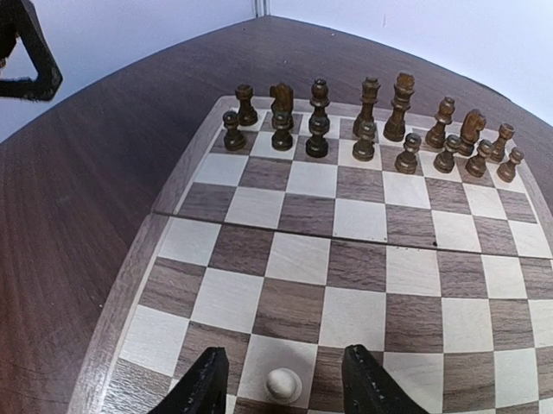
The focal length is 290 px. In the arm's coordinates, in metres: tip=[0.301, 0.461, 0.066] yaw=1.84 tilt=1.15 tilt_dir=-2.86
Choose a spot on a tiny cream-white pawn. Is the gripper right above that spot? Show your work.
Tiny cream-white pawn: at (282, 385)
Where the gripper would land: (288, 373)
Offset right in the picture: about -0.002 m
Offset up in the picture: about -0.006 m
Picture right, in the arm's axes = (cos(yaw), sin(yaw)) = (cos(1.84), sin(1.84)) = (-0.266, 0.964)
Picture up, in the arm's axes = (-sin(yaw), cos(yaw)) = (-0.964, -0.266)
Move = offset right * picture right + offset up * picture up = -0.002 * (-0.266, 0.964) + (-0.006) * (-0.964, -0.266) = (0.006, 0.000) m
New position = tip + move = (0.301, 0.461) + (0.006, 0.000) = (0.307, 0.461) m
Distance to move = sqrt(0.006^2 + 0.000^2) = 0.006 m
Lined up (within 0.02 m)? 0.006 < 0.02, so yes
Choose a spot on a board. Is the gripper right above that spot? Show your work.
Board: at (290, 258)
Where the gripper would land: (288, 373)
Offset right in the picture: about 0.003 m
Offset up in the picture: about 0.058 m
Picture right, in the arm's axes = (cos(yaw), sin(yaw)) = (cos(1.84), sin(1.84)) = (-0.266, 0.964)
Picture up, in the arm's axes = (-sin(yaw), cos(yaw)) = (-0.964, -0.266)
Move = offset right * picture right + offset up * picture up = 0.003 * (-0.266, 0.964) + 0.058 * (-0.964, -0.266) = (-0.057, -0.013) m
New position = tip + move = (0.301, 0.461) + (-0.057, -0.013) = (0.244, 0.448) m
Distance to move = sqrt((-0.057)^2 + (-0.013)^2) = 0.058 m
Lined up (within 0.02 m)? 0.058 >= 0.02, so no
